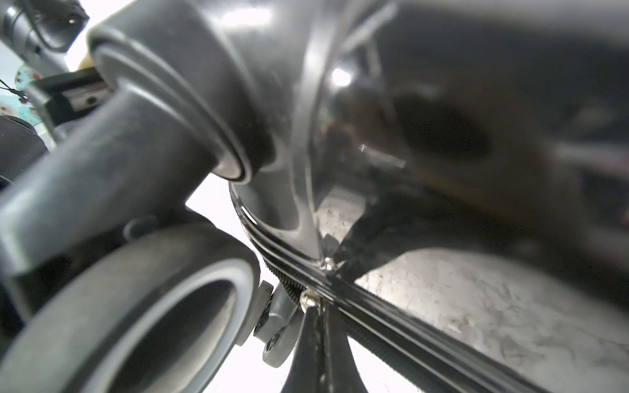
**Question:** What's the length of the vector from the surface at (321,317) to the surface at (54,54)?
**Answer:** about 202 millimetres

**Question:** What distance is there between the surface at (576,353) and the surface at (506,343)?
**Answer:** about 20 millimetres

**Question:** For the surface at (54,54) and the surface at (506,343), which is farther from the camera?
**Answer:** the surface at (54,54)

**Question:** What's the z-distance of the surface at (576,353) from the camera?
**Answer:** about 81 millimetres

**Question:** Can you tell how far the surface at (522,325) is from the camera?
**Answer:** about 84 millimetres

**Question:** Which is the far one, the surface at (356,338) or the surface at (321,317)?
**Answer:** the surface at (356,338)

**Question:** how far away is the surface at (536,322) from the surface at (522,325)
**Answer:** about 5 millimetres

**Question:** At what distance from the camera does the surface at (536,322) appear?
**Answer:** about 81 millimetres

